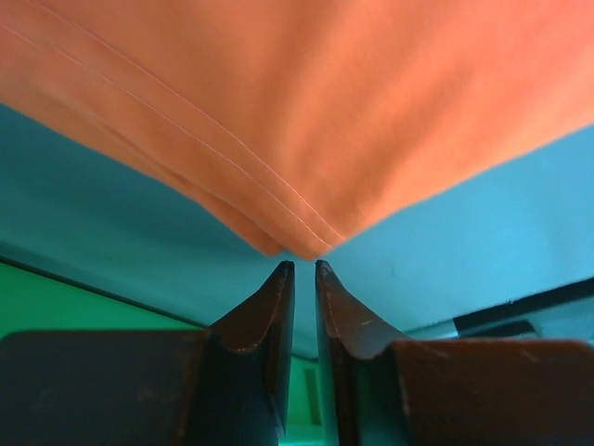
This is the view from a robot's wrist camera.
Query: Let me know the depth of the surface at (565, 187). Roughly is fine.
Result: 0.13 meters.
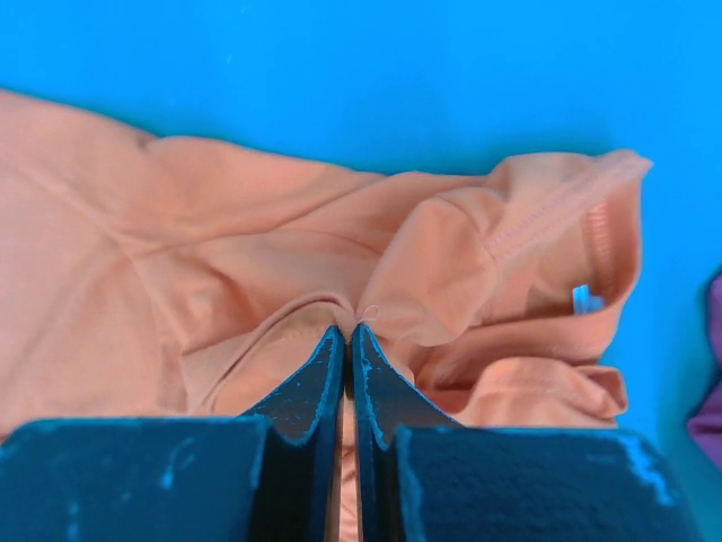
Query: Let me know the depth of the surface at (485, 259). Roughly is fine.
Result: 0.22 meters.
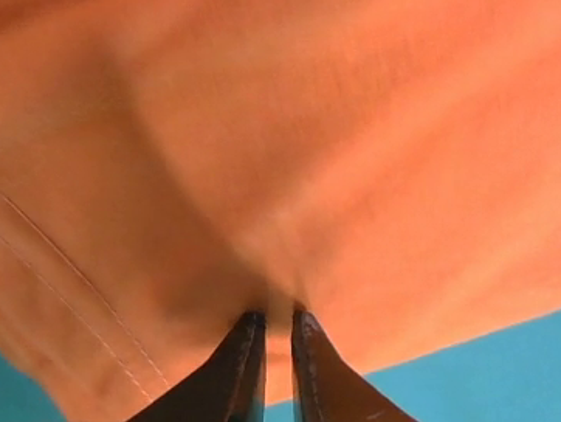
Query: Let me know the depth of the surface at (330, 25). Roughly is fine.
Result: 0.10 meters.
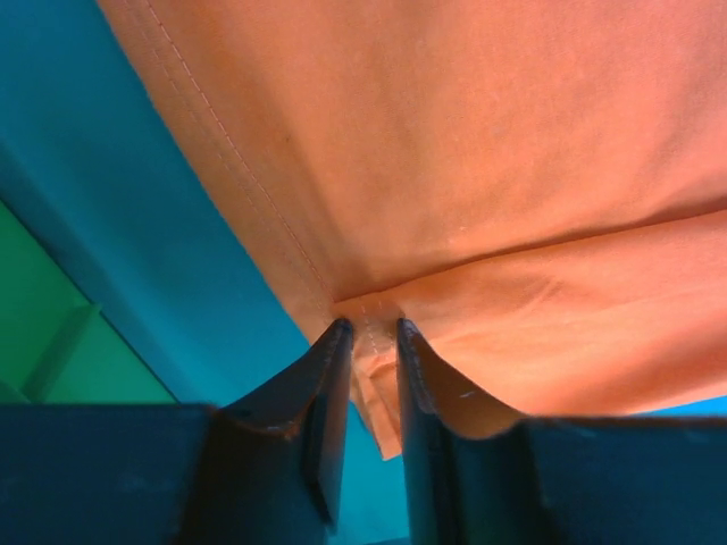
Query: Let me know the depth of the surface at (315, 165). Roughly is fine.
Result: 0.12 meters.
